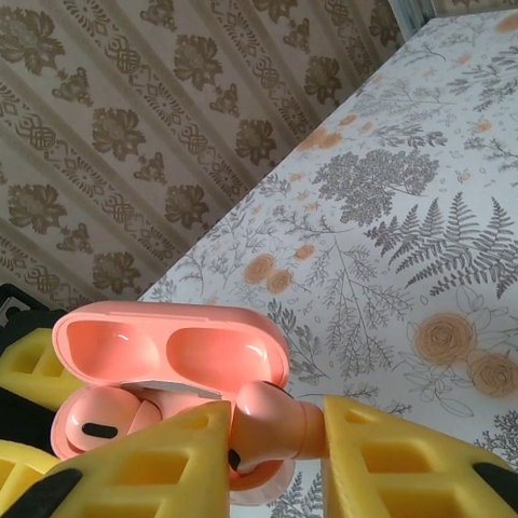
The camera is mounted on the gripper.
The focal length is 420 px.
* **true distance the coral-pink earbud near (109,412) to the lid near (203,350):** 26 millimeters
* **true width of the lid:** 21 millimeters
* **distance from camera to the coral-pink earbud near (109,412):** 97 millimeters
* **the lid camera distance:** 100 millimeters
